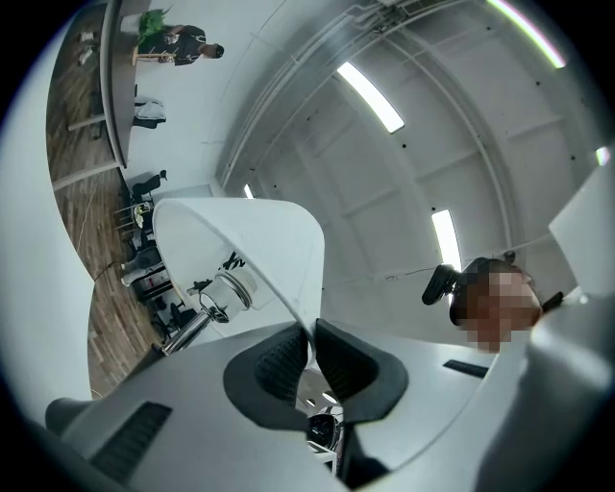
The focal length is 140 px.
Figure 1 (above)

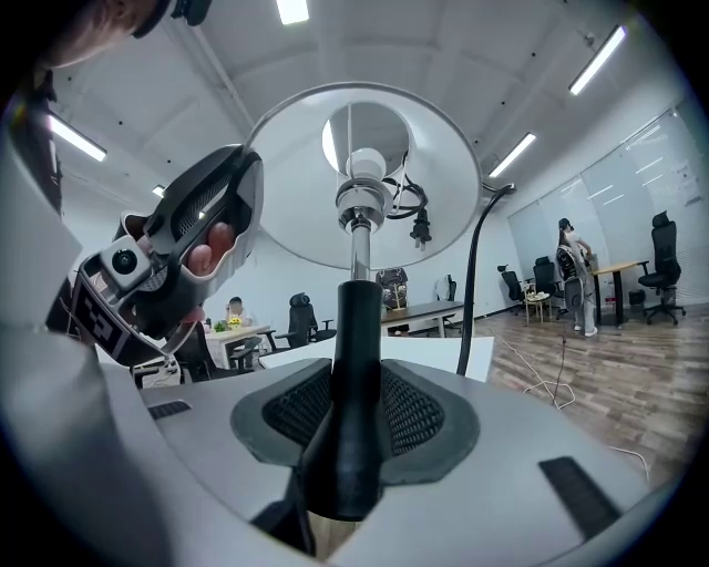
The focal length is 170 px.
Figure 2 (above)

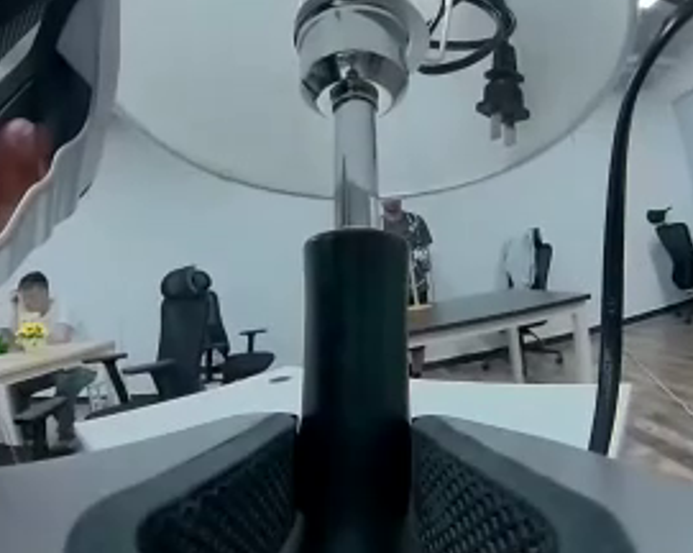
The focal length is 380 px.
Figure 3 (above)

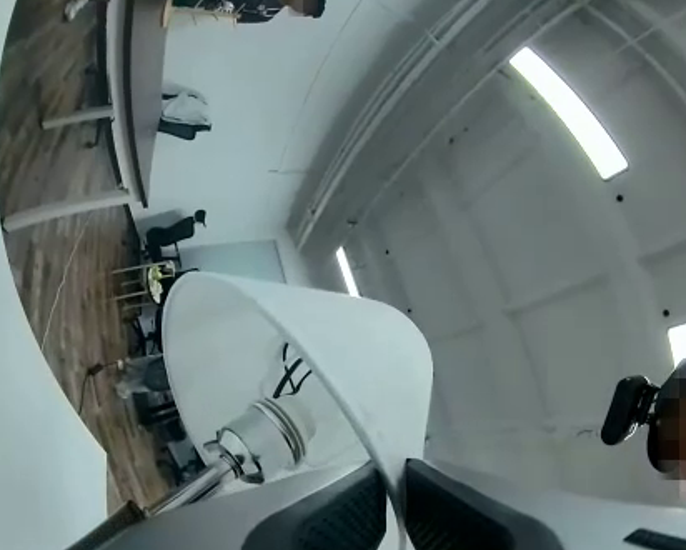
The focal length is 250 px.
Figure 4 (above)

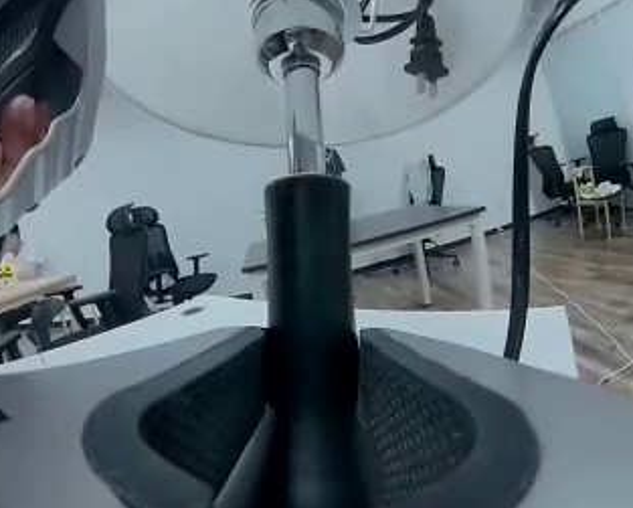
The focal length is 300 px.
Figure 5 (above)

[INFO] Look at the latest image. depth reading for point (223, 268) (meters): 3.3
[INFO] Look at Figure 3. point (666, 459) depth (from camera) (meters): 1.4
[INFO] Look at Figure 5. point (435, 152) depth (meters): 3.5
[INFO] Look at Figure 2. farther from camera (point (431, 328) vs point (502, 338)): point (431, 328)
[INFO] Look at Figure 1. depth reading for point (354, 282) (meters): 3.4
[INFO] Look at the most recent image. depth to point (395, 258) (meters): 3.6
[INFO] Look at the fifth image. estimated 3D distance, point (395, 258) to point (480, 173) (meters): 1.6
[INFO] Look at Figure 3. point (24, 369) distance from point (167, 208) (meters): 2.3
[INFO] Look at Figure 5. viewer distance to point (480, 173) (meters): 3.6
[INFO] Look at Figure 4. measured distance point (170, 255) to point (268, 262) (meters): 1.7
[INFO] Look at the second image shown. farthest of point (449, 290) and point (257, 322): point (449, 290)
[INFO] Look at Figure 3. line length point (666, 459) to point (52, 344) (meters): 3.5
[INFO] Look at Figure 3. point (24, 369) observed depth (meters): 1.6
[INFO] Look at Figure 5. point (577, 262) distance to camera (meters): 2.2
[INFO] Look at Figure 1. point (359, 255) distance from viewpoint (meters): 3.1
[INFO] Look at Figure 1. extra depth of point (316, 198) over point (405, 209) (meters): 1.1
